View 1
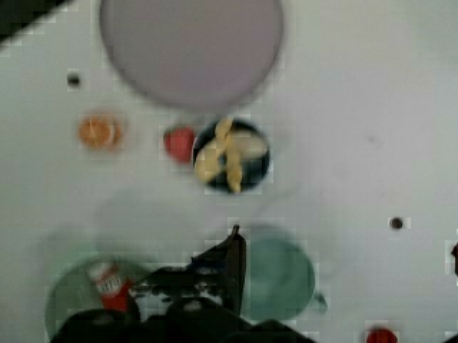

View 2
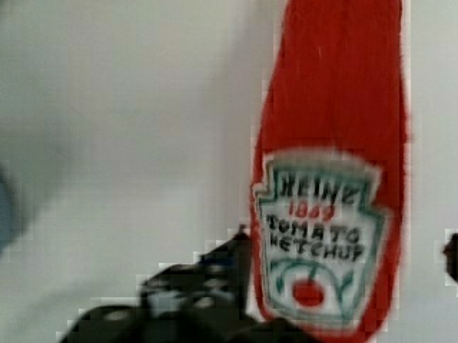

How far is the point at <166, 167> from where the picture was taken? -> About 23.3cm.
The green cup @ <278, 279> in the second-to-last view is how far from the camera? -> Around 59.7cm.
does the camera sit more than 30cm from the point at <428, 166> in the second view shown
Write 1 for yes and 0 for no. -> 0
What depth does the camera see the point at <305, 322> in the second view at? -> I'd say 17.9cm.
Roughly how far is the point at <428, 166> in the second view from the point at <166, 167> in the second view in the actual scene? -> ~13.4cm
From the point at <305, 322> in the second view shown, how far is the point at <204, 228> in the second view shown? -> ~7.9cm
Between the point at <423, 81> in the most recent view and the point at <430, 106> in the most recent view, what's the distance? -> Estimated: 1.3cm.
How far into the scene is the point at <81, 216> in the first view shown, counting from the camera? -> I'd say 63.2cm.
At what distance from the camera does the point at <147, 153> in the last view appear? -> Close to 23.3cm.
